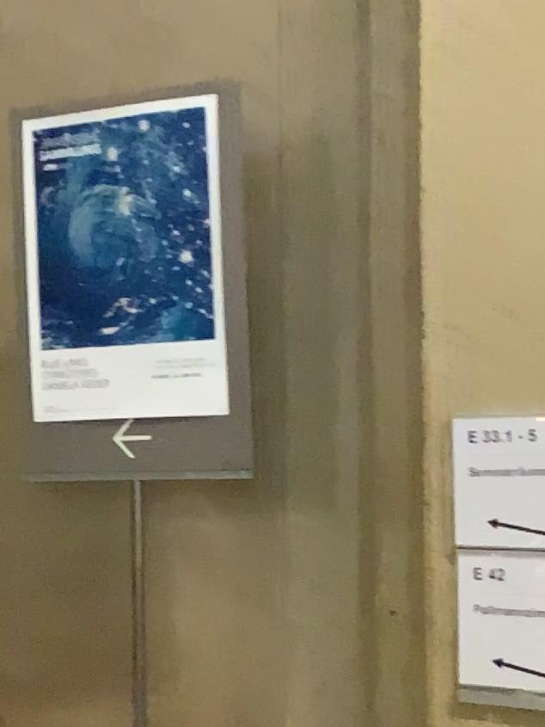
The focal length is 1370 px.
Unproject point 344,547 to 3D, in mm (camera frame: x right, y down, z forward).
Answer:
(141, 358, 2669)

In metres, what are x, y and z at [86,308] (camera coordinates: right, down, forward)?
(-0.36, -0.11, 2.63)

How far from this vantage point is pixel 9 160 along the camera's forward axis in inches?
127

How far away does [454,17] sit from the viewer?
2.24m

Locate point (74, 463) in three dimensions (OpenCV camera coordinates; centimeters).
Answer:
(-39, 20, 267)

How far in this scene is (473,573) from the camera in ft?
7.06

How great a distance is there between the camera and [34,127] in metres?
2.68

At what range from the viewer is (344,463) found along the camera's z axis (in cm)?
267

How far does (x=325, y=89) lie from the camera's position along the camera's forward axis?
2765 millimetres

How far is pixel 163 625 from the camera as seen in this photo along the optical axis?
115 inches

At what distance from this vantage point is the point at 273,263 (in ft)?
9.22

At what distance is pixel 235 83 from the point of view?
2880mm
